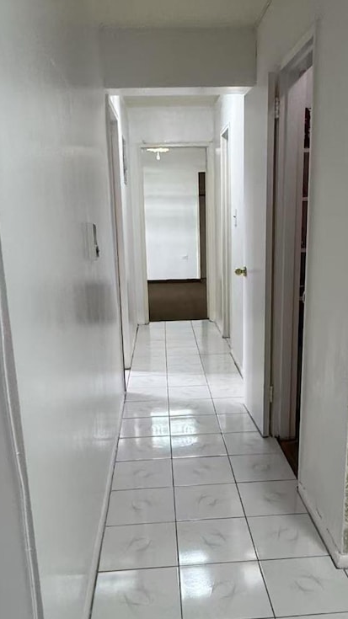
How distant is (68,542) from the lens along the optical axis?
162 cm

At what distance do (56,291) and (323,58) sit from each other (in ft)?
4.35

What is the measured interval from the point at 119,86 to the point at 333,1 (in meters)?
1.57

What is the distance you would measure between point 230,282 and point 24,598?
4.30 meters

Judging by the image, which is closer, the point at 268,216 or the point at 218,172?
the point at 268,216

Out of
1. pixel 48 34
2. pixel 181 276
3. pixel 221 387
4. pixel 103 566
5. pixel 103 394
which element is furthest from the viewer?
pixel 181 276

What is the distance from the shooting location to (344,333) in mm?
1962

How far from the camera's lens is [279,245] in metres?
3.02

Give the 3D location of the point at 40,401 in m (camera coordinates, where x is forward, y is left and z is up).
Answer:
(1.35, 0.32, -0.22)

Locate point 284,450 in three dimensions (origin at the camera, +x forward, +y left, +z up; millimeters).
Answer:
(3081, -612, -786)

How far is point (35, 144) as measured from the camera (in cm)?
144

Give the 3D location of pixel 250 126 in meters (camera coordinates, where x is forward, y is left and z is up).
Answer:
(3.51, -0.46, 1.09)

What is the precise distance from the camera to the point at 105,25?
3259 millimetres

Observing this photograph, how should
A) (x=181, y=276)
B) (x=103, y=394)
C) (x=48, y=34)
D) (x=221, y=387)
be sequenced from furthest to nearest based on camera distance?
1. (x=181, y=276)
2. (x=221, y=387)
3. (x=103, y=394)
4. (x=48, y=34)

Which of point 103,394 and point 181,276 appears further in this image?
point 181,276

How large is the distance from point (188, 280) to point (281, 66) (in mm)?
8408

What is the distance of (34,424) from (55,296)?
427 millimetres

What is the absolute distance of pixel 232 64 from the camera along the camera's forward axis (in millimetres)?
3303

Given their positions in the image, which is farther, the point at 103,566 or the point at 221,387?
the point at 221,387

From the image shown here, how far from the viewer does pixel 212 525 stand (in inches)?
92.7

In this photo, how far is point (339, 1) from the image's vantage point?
6.39 ft

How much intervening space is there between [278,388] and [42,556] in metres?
2.11

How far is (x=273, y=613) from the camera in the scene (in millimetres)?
1812
